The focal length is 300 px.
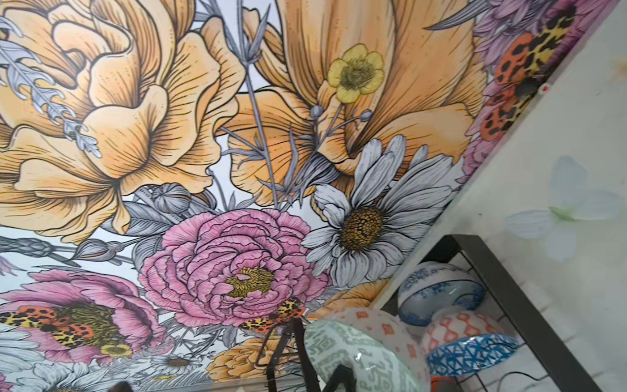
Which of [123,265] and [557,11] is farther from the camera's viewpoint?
[123,265]

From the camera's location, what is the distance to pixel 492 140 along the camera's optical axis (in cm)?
48.4

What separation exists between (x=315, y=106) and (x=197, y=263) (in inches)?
12.03

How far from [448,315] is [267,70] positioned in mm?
353

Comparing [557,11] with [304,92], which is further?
[557,11]

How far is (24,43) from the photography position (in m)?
0.25

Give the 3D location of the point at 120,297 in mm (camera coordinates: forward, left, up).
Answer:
(481, 340, -166)

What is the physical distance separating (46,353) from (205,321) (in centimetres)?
31.6

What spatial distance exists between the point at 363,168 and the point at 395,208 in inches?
4.50

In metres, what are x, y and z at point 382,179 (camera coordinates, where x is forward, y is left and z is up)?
(0.468, -0.100, 0.020)

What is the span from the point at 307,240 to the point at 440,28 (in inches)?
12.60

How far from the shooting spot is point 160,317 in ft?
1.80

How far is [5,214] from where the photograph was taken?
0.33m

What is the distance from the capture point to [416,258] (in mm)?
601

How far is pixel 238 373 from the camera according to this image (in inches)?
31.93

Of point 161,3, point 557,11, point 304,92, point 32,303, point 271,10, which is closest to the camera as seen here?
point 161,3

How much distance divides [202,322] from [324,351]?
1.321 ft

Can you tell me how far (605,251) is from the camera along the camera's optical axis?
13.67 inches

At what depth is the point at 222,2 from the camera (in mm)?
276

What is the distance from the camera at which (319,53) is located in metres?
0.33

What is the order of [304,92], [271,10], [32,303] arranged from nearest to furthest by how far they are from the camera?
[271,10]
[304,92]
[32,303]

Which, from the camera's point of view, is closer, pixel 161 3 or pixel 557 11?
pixel 161 3

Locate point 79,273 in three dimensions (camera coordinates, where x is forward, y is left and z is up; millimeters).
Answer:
(424, 367, -113)
